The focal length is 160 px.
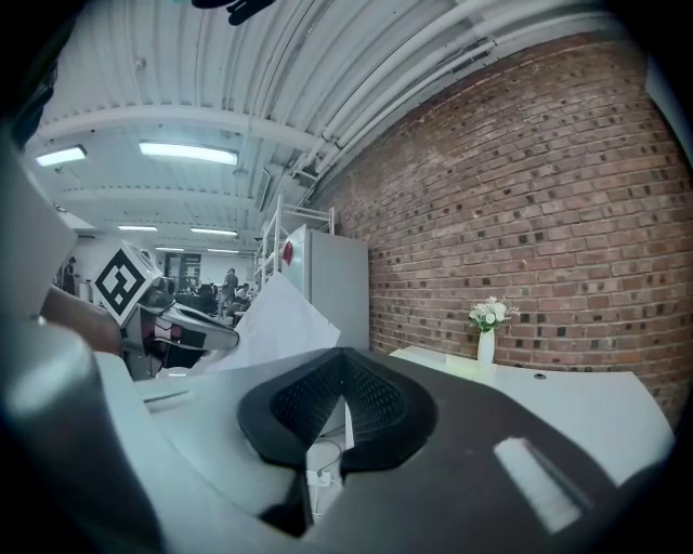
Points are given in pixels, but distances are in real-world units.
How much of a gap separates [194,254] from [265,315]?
5888mm

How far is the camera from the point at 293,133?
1441 millimetres

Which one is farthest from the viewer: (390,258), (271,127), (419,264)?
(271,127)

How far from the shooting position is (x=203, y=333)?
15.2 cm

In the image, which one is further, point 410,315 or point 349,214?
point 349,214

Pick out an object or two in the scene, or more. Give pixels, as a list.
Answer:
- paper (277, 318)

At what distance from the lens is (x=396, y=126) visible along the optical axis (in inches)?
44.45

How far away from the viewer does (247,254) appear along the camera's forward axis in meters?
4.95

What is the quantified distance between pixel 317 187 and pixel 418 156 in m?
1.74

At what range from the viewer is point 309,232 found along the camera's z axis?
992 mm

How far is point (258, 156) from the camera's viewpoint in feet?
6.14

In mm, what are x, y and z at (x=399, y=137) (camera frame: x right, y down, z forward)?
(451, -1120, 1114)

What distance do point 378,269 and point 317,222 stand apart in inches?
36.50

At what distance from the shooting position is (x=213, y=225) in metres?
3.84

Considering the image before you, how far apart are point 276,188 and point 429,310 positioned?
98.93 inches

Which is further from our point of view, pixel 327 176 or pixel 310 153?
pixel 327 176

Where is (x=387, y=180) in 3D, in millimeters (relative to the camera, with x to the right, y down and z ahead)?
(346, -754, 1234)

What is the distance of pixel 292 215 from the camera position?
158.1 cm
